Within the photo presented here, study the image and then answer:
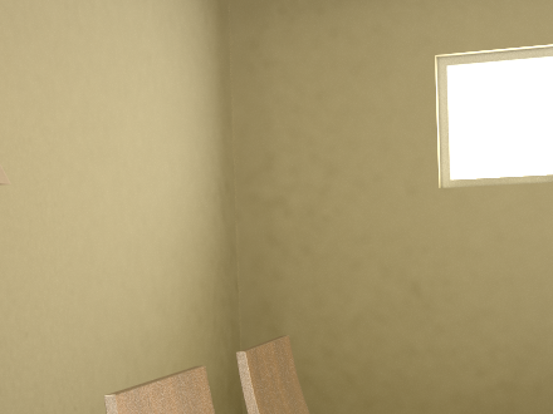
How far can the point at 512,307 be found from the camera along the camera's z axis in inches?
277

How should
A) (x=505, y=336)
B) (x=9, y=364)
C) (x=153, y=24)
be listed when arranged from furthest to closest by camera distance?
(x=505, y=336) → (x=153, y=24) → (x=9, y=364)

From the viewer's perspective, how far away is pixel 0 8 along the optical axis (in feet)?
15.4

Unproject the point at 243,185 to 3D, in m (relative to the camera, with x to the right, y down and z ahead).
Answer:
(-0.23, -0.15, 7.56)

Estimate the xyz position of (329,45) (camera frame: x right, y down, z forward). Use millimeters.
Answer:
(345, -1053, 7414)

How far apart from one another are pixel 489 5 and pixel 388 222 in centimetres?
149

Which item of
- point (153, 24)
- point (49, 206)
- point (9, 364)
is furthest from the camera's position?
point (153, 24)

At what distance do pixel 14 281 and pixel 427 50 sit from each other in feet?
11.6

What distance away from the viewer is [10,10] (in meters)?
4.76

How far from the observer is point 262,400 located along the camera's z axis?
2070 millimetres

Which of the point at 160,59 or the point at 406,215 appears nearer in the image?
the point at 160,59

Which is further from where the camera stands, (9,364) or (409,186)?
(409,186)

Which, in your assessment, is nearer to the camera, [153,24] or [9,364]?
[9,364]

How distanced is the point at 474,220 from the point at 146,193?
7.26 ft

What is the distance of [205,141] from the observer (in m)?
7.06

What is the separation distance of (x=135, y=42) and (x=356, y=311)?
2403mm

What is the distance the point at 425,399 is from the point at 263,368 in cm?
523

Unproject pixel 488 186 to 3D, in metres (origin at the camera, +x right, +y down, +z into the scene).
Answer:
(1.32, -0.13, 7.10)

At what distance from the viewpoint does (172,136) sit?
6518mm

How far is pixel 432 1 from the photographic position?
23.7 ft

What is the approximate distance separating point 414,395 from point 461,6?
2488mm

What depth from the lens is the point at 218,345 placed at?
280 inches

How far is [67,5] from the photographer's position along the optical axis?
5.28m
